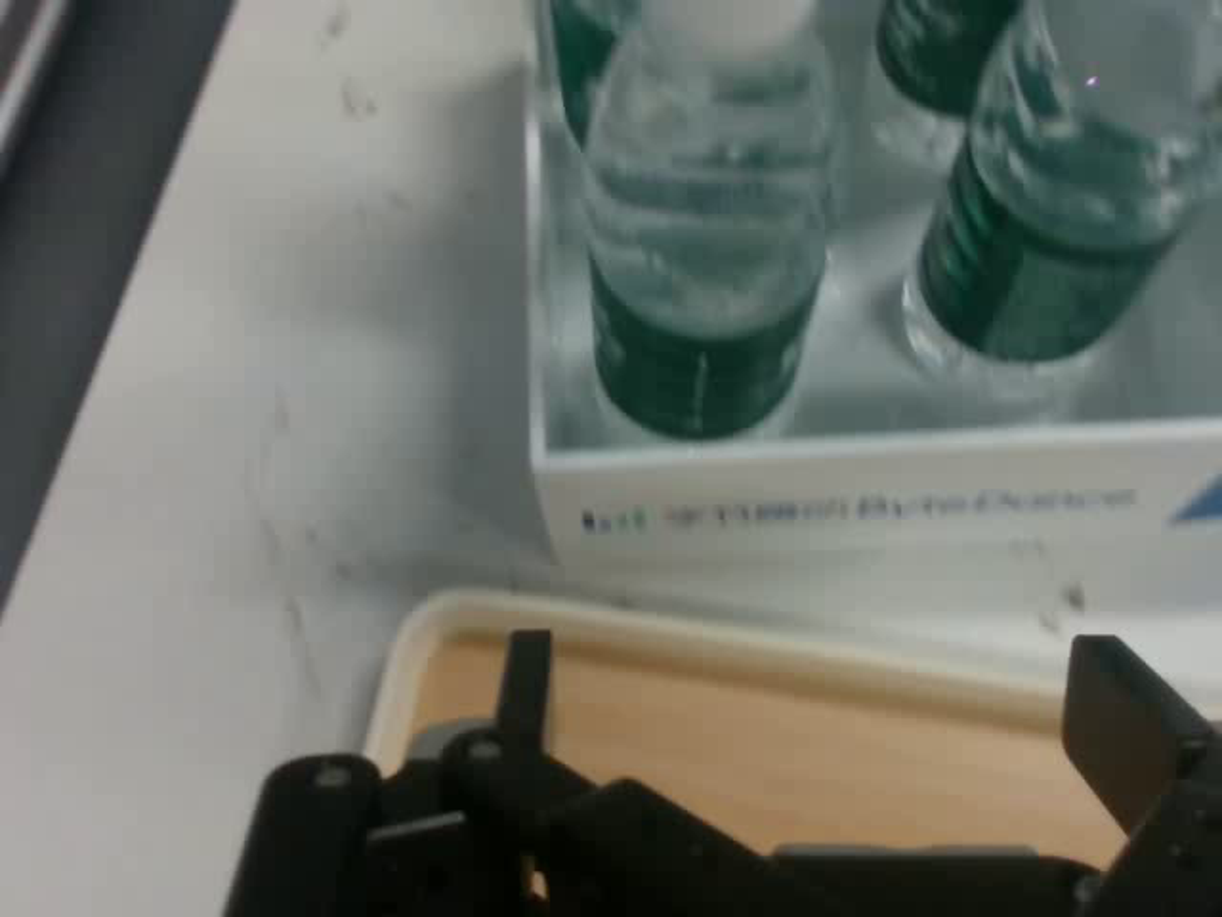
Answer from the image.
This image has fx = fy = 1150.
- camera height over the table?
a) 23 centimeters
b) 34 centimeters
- b
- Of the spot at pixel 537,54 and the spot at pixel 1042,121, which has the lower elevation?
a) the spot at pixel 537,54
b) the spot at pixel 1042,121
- a
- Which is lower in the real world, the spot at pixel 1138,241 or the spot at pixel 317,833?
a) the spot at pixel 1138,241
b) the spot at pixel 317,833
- a
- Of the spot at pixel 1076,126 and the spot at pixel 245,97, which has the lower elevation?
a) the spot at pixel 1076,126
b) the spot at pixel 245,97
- b
